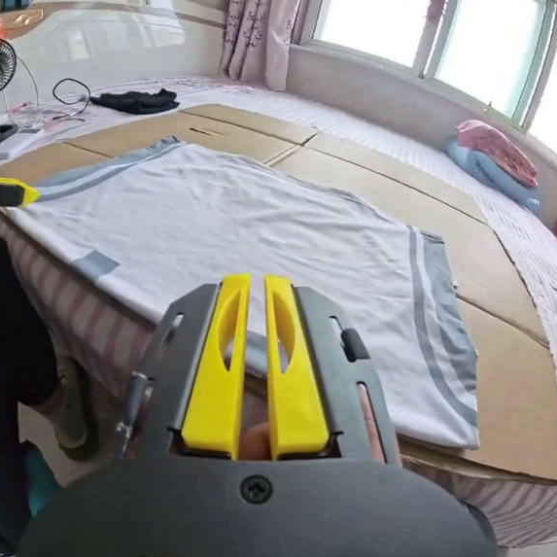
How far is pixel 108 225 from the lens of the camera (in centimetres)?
53.5

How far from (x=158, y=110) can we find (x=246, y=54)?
83.40 inches

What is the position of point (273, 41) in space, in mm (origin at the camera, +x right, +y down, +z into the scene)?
(7, -2710, 2473)

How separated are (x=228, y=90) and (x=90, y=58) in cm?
128.1

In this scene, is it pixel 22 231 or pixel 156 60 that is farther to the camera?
pixel 156 60

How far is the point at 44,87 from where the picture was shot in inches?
44.12

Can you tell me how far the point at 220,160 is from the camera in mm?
891

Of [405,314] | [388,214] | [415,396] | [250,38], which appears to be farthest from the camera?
[250,38]

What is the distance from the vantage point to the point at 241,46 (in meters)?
2.58

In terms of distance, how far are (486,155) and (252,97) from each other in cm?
226.2

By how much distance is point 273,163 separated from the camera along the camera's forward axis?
0.99 metres

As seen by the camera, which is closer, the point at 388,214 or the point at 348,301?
the point at 348,301

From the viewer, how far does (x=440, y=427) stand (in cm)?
34.3

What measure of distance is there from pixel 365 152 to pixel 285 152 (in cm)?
61.1

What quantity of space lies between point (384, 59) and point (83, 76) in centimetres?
327.7

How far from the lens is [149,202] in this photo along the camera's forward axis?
2.048ft

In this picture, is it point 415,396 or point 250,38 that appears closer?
point 415,396

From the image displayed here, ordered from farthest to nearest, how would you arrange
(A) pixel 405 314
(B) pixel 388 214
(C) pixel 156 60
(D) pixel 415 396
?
1. (C) pixel 156 60
2. (B) pixel 388 214
3. (A) pixel 405 314
4. (D) pixel 415 396

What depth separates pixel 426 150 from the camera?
236.4 centimetres

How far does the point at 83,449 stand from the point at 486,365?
1.46 metres

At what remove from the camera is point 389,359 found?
0.43 m

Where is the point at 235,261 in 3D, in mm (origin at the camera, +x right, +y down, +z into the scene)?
(-85, -35, 544)

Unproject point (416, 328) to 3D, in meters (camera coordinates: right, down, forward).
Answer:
(0.270, 0.094, 0.496)
